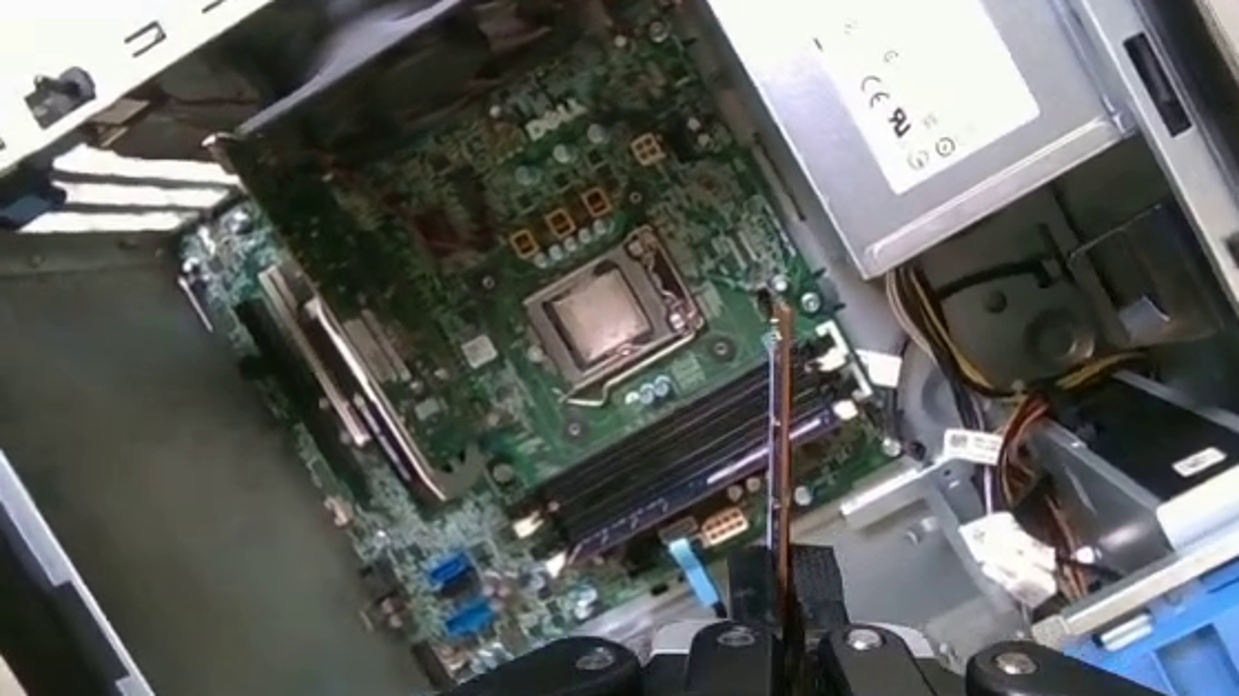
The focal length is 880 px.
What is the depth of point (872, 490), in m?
0.39
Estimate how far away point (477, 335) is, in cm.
38.9
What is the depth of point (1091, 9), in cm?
21.4
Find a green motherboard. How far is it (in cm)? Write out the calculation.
Pixel: (544, 267)
Endpoints: (300, 445), (769, 193)
Apparent size = √((769 - 300)² + (445 - 193)²) = 532 px
Real size ≈ 24.1 cm
Depth = focal length · real size / apparent size = 880 · 24.1 / 532 = 39.9 cm
